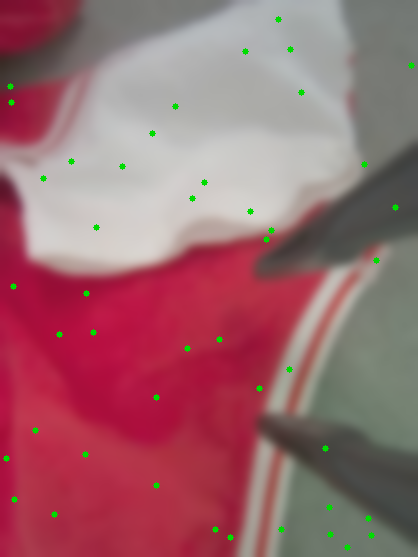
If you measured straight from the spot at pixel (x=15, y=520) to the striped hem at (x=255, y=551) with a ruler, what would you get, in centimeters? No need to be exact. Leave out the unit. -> 11
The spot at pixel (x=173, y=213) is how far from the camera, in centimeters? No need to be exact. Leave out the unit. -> 16
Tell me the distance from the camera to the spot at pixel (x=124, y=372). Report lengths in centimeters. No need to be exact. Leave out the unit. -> 15
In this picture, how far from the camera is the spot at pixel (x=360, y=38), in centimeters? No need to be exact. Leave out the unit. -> 19
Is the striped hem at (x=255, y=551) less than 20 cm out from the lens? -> Yep
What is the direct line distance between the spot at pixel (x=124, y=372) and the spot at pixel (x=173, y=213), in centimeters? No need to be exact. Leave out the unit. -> 7
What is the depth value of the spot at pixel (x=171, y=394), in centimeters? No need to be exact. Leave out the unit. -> 14
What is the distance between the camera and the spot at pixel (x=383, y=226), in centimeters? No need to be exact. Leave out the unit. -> 7
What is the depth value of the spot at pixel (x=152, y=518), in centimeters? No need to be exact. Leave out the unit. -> 13
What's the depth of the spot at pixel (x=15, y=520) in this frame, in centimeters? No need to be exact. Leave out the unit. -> 14
